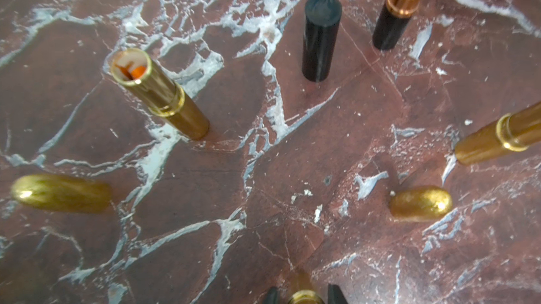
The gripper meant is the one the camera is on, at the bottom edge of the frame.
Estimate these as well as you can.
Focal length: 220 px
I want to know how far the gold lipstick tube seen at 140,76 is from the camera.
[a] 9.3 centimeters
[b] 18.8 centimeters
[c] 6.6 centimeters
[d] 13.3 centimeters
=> a
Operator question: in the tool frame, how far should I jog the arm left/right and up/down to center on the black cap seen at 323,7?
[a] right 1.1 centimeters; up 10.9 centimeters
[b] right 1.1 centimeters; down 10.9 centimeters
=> a
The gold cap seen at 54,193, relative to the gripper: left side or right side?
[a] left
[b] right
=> a
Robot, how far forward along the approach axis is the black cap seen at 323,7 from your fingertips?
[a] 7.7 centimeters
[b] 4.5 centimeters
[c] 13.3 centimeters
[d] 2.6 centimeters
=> a
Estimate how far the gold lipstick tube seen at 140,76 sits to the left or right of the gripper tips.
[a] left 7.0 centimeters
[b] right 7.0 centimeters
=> a
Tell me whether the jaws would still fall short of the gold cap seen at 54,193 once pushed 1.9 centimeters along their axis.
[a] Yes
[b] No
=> a
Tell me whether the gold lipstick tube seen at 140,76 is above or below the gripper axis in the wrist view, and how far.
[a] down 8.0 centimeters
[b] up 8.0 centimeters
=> b
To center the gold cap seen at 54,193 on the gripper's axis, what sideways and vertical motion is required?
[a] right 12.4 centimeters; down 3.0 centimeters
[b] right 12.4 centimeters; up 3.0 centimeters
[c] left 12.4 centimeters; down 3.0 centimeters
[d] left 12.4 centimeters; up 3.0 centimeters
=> d
